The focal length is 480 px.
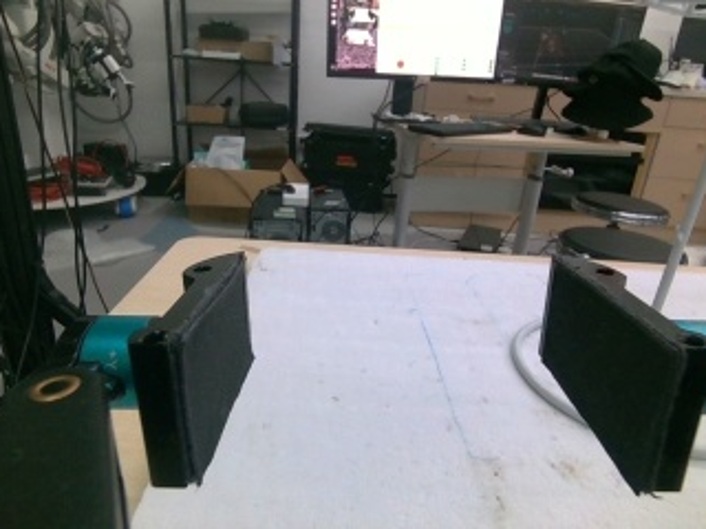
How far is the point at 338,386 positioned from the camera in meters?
0.262

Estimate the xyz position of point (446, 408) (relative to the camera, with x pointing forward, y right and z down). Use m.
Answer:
(0.251, 0.049, 0.076)

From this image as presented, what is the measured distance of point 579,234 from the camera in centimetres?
134.7

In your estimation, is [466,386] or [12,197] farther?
[12,197]

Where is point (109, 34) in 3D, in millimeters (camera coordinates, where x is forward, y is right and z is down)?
(2576, -1324, -1253)

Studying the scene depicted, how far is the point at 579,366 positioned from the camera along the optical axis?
0.092 metres

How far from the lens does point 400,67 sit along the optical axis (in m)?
1.670

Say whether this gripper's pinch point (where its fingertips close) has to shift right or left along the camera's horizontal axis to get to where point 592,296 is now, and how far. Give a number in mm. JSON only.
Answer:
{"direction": "right", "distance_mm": 35}

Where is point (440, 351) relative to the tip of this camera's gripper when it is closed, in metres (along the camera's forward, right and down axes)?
(0.190, 0.046, 0.048)

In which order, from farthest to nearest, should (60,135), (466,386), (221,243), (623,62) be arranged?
1. (60,135)
2. (623,62)
3. (221,243)
4. (466,386)

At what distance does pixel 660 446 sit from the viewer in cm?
7.0

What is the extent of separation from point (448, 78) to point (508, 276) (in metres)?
1.466

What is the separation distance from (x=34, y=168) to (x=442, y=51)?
205.4 centimetres

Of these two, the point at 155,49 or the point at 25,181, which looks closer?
the point at 25,181

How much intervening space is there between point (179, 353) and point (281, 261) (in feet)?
1.175

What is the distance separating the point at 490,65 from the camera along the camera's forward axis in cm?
170.7

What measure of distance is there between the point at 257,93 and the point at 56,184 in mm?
1316

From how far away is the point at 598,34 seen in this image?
177.4 cm

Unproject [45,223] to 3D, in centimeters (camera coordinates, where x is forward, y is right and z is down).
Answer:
(230.4, -149.3, -19.8)

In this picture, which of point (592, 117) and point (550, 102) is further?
point (550, 102)

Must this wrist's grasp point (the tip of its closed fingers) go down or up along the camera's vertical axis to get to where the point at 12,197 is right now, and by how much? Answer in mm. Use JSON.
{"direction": "up", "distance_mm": 148}

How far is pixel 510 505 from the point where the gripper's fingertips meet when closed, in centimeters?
13.6

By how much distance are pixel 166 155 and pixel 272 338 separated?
3.041 meters

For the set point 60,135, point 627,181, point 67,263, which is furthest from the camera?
point 627,181

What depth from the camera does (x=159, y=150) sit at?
3.020 metres

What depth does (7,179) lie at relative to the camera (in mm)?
978
